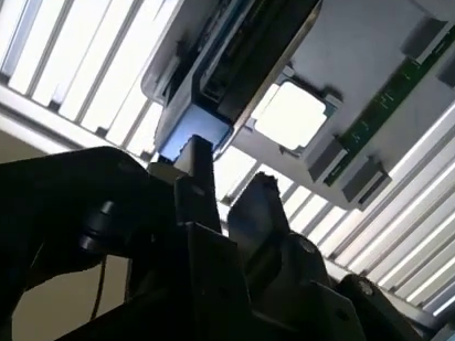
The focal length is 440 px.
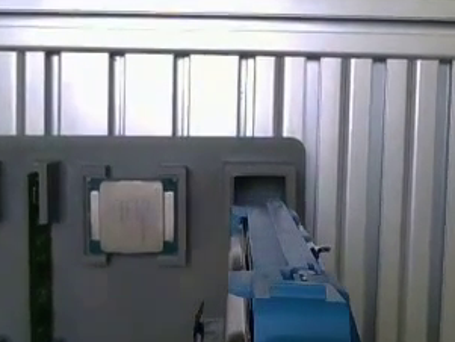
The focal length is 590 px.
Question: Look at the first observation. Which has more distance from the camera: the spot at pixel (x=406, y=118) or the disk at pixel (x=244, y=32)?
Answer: the spot at pixel (x=406, y=118)

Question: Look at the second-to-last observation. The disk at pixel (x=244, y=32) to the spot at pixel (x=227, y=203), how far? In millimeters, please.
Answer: 229 millimeters

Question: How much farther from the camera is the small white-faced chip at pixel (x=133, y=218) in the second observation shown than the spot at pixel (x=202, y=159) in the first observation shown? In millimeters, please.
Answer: 213 millimeters

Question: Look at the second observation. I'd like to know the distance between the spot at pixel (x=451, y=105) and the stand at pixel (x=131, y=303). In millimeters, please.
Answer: 230 millimeters

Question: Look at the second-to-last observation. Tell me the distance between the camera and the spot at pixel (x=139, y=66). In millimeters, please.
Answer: 323 millimeters

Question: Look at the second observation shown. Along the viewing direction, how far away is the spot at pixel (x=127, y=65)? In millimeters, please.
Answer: 360 millimeters

